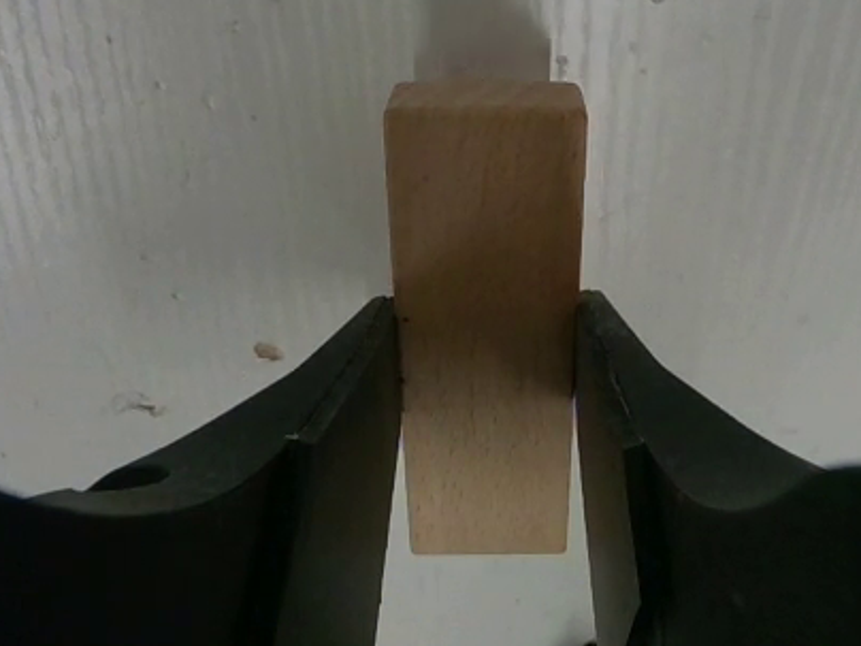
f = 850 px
Prompt: More than 0.01m wide: is that true of the light tan wooden block at (484, 156)? Return a boolean.
Response: true

Prompt: Can you tell how far the light tan wooden block at (484, 156) is from the camera, in meters? Round it.
Response: 0.12

